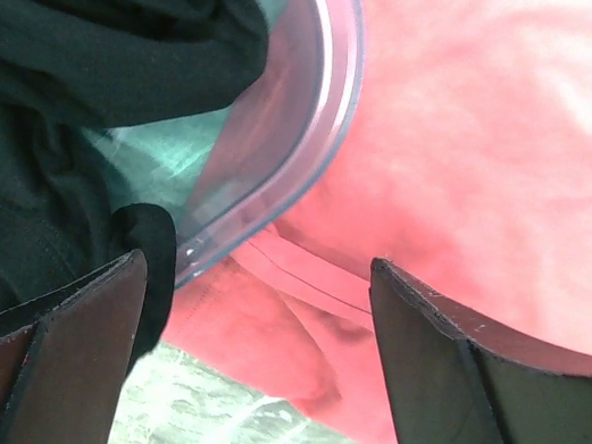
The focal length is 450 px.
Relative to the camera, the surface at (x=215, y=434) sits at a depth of 0.272 meters.
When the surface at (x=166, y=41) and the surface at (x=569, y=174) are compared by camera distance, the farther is the surface at (x=569, y=174).
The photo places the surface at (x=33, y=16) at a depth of 0.138 meters.
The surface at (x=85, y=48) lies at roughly 0.149 meters from the camera.
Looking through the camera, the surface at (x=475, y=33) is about 0.243 meters away.
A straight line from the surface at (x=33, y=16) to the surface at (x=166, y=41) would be 0.045 meters long.
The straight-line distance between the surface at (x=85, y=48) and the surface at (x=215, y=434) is 0.229 meters.
